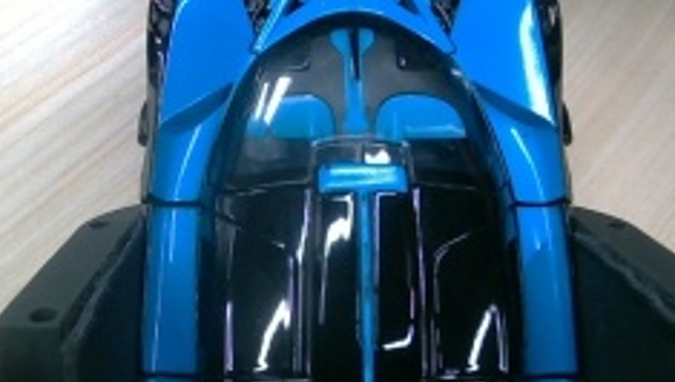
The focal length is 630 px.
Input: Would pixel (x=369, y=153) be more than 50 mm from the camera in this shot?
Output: Yes
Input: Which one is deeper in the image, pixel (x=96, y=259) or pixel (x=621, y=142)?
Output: The farther one is pixel (x=621, y=142).
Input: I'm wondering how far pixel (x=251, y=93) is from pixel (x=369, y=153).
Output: Roughly 20 mm in a straight line.
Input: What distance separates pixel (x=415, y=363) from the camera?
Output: I'd estimate 76 mm.
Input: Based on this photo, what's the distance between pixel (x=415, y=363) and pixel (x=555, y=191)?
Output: That's roughly 30 mm.
